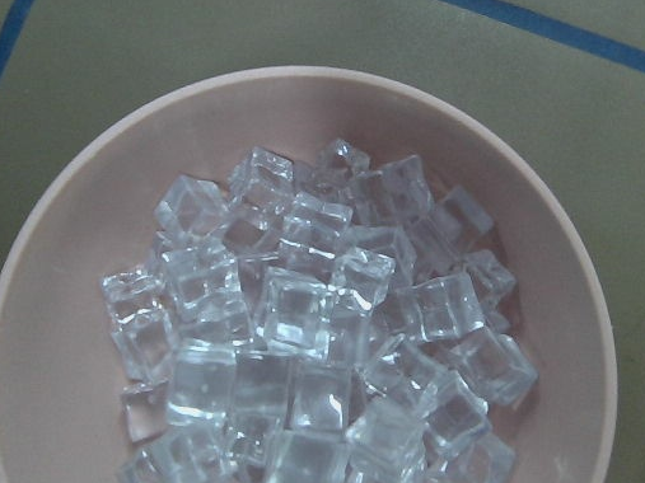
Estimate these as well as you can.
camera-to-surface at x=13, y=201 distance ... 0.295 meters
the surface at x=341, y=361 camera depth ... 0.226 meters
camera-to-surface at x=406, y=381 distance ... 0.223 meters
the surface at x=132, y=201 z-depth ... 0.230 meters
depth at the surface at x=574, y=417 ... 0.197 meters
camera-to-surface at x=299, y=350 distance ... 0.227 meters
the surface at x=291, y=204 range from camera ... 0.244 meters
